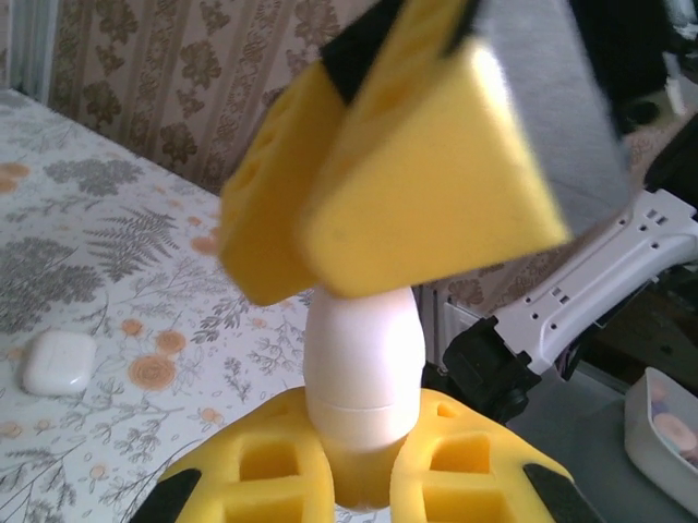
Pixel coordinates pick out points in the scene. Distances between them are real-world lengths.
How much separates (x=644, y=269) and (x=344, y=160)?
40.2 centimetres

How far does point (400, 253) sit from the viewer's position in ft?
0.207

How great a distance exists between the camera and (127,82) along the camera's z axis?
2.244ft

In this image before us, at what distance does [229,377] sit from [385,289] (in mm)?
392

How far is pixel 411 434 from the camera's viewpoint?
0.070 metres

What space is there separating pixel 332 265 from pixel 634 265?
1.299 feet

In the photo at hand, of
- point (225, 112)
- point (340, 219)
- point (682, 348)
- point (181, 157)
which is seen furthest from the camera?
point (682, 348)

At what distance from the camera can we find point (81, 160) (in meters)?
0.586

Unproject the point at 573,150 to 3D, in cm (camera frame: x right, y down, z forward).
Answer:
(3.4, -1.7, 6.5)

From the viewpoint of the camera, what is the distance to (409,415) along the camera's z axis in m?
0.070

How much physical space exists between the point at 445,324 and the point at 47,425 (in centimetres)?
53.3

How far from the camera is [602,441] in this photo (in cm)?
63.2

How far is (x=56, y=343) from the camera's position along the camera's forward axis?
343 mm

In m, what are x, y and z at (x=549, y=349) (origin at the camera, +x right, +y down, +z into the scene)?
(0.180, 0.080, 0.388)

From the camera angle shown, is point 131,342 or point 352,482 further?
point 131,342

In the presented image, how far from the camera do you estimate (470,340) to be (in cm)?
42.3

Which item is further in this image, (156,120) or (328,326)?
(156,120)

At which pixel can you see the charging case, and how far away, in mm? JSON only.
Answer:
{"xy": [59, 364], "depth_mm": 331}
